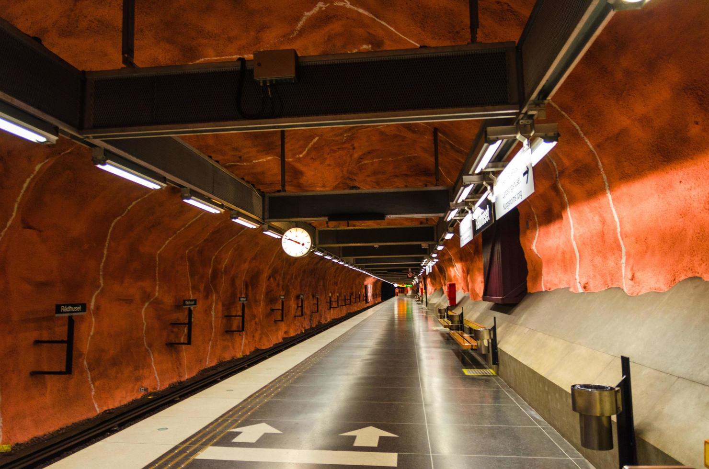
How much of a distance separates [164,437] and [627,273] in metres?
5.45

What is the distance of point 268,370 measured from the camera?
29.7ft

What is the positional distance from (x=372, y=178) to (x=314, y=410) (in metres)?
6.68

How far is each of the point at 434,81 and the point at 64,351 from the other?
19.5ft

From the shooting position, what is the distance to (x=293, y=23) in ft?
14.6

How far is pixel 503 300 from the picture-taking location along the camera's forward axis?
8.92 metres

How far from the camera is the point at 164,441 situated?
15.7 feet

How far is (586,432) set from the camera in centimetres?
330

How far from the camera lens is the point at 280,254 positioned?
15.0 meters

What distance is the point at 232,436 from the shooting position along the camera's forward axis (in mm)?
4922

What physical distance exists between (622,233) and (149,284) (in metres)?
7.70

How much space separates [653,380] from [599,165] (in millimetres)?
2247

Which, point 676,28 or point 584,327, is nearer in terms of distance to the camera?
point 676,28

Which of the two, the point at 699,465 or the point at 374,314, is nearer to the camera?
the point at 699,465

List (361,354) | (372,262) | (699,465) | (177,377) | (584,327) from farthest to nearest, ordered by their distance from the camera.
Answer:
(372,262) > (361,354) > (177,377) > (584,327) > (699,465)

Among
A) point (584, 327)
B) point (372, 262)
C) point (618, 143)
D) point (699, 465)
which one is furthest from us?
point (372, 262)

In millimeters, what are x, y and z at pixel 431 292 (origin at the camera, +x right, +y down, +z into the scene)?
(7552, 5682, 41469)

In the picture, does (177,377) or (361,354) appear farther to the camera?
(361,354)

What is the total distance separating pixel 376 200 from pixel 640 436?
6362 millimetres

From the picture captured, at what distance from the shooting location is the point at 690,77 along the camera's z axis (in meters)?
2.98

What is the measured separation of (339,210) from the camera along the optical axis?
901cm

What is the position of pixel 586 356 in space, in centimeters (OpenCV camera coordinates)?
(247, 130, 452)

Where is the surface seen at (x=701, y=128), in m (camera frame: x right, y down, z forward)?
(2.55, -0.78, 3.12)
